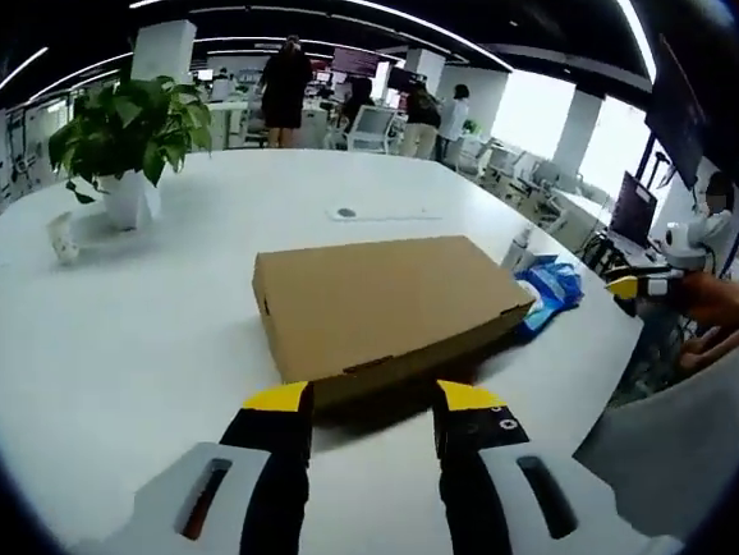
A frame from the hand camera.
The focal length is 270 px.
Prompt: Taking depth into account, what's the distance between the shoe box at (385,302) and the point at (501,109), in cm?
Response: 625.8 centimetres

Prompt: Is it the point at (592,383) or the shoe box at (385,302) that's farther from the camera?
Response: The point at (592,383)

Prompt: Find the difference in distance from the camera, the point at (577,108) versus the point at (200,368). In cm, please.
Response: 282.4 centimetres

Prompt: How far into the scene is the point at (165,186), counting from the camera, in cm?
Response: 55.5 centimetres

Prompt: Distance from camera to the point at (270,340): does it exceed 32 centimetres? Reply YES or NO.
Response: NO

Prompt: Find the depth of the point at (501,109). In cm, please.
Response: 448.2 centimetres

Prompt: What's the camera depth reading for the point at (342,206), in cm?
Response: 60.5 centimetres

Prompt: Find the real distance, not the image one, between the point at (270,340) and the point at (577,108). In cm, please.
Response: 572.3 centimetres

